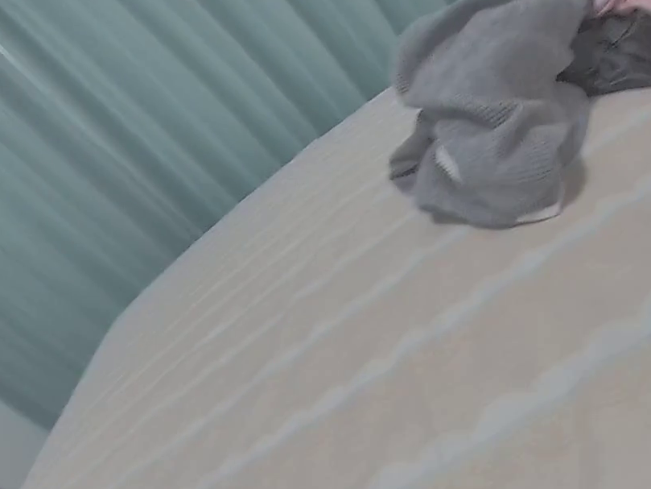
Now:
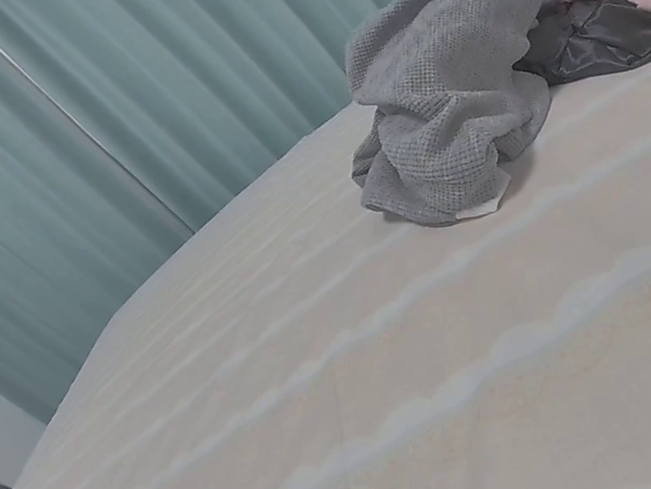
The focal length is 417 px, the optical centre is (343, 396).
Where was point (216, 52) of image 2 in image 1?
[222, 56]
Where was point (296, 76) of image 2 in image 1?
[303, 80]
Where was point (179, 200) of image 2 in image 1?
[183, 204]
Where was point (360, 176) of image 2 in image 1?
[401, 178]
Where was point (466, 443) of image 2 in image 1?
[574, 432]
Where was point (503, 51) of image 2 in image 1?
[550, 63]
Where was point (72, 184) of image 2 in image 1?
[74, 187]
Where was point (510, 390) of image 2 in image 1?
[610, 382]
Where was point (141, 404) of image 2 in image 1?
[170, 406]
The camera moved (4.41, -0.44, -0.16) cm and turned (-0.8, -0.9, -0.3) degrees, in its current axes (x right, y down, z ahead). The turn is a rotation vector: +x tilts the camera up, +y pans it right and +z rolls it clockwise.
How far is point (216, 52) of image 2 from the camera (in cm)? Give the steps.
Same point in image 1: (222, 56)
Lens distortion: too large to triangulate
Depth by eye ≈ 106.0 cm
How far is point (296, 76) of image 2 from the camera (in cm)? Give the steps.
Same point in image 1: (303, 80)
Lens distortion: too large to triangulate
Depth by eye ≈ 113.6 cm
